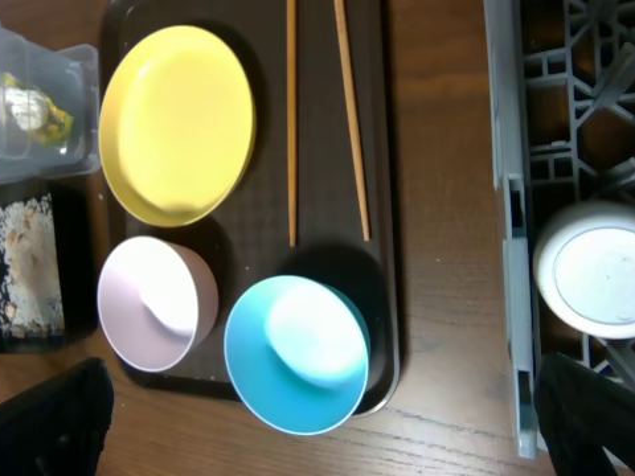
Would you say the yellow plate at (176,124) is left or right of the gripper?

left

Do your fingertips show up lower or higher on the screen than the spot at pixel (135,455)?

higher

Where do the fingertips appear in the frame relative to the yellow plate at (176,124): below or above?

below

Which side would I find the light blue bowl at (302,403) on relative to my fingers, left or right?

left

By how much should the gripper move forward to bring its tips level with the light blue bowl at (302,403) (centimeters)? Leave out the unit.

18.8

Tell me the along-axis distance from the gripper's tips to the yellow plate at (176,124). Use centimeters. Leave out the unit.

34.5

